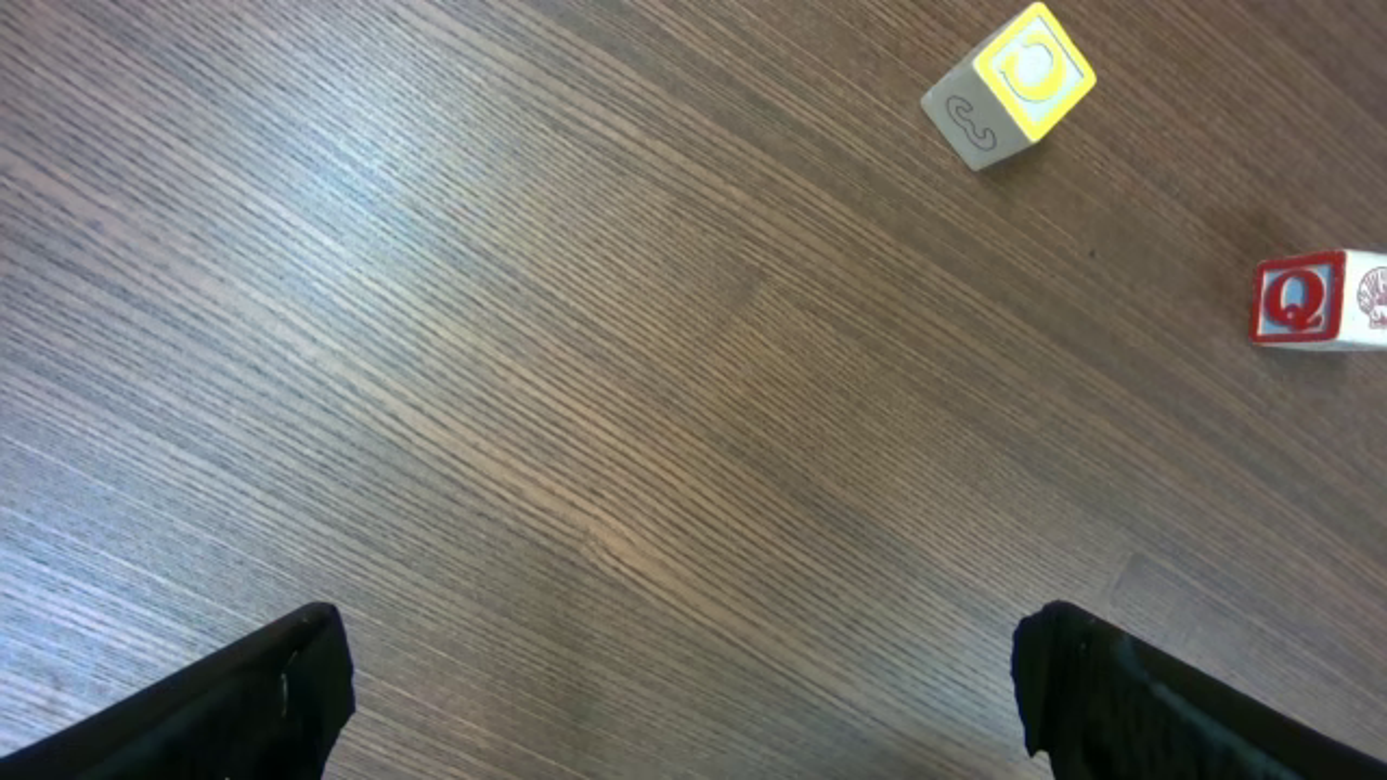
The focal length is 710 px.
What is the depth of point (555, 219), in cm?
20.6
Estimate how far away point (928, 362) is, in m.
0.228
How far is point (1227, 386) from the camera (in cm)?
25.0
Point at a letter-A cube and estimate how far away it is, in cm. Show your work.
Location: (1023, 76)
Edge pixels: (977, 48), (1045, 133)
Size in the image = √((1045 - 977)² + (133 - 48)²) = 109 px
Physical size ≈ 3.1 cm
Depth = focal length × physical size / size in the image = 710 × 3.1 / 109 = 20.2 cm
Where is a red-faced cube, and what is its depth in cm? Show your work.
Location: (1323, 291)
Edge pixels: (1318, 254), (1318, 347)
Size in the image = 347 - 254 = 93 px
Physical size ≈ 3.1 cm
Depth = focal length × physical size / size in the image = 710 × 3.1 / 93 = 23.7 cm
